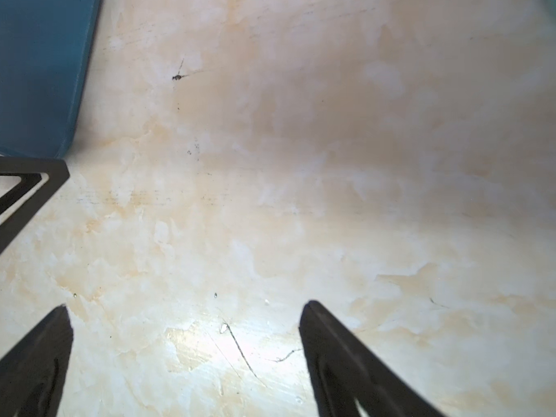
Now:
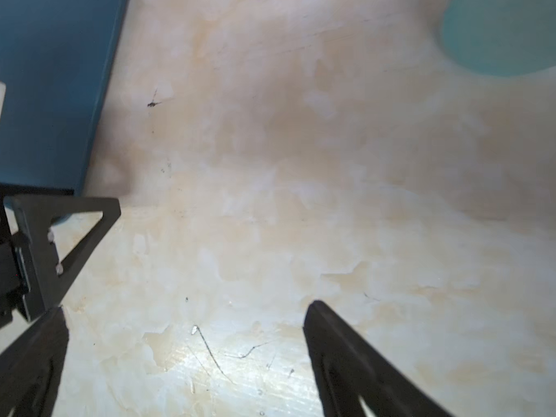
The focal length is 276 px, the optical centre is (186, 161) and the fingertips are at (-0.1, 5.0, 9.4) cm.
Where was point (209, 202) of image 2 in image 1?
[244, 189]
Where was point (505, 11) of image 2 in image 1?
out of view
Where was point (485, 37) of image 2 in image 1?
out of view
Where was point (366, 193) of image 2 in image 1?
[438, 184]
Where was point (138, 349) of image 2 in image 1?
[159, 344]
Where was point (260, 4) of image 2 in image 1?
out of view
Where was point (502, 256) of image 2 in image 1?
out of view
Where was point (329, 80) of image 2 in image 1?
[397, 50]
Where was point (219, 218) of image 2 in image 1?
[255, 207]
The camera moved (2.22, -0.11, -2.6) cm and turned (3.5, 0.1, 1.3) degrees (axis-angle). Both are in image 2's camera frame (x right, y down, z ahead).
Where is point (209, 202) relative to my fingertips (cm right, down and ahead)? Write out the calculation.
Match in image 1: (244, 189)
Lens distortion: small
Corrected for the turn = (244, 189) rotated by (-3.5, -0.1, -1.3) degrees = (245, 205)
Disparity in x = 245 - 209 = 36 px
Pixels from centre = 245 - 186 = 59 px
Depth = (focal length · move right - pixels from centre · move ahead) / disparity = (276 · 2.22 - 59 · (-2.6)) / 36 = (612.72 - (-153.4)) / 36 = 766.12 / 36 = 21.3 cm
Right of the camera ≈ 1.8 cm
Down from the camera ≈ 3.0 cm
Offset = (right, down, depth) - fingertips = (1.8, 3.0, 21.3) - (-0.1, 5.0, 9.4) = (1.9, -2.0, 11.9) cm
Is that point where the fingertips would close? no
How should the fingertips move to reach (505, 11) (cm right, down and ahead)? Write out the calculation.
Match in image 1: out of view, so can't triangulate
Depth by eye ≈ 11.0 cm
Right of the camera ≈ 12.8 cm
Down from the camera ≈ -5.6 cm
Offset = (right, down, depth) - fingertips = (12.8, -5.6, 11.0) - (-0.1, 5.0, 9.4) = (12.9, -10.6, 1.6) cm
Is that point where the fingertips would close? no
